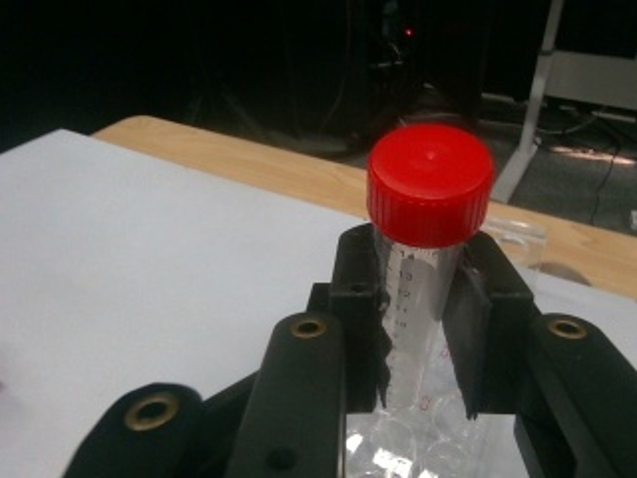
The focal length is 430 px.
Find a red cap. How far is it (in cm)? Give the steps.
Pixel: (430, 164)
Edge pixels: (369, 185), (490, 185)
Apparent span = 490 − 369 = 121 px
True span ≈ 1.6 cm
Distance from the camera = focal length × true span ÷ apparent span = 430 × 1.6 ÷ 121 = 5.7 cm
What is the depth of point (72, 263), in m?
0.320
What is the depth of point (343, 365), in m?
0.062
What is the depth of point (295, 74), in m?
1.453
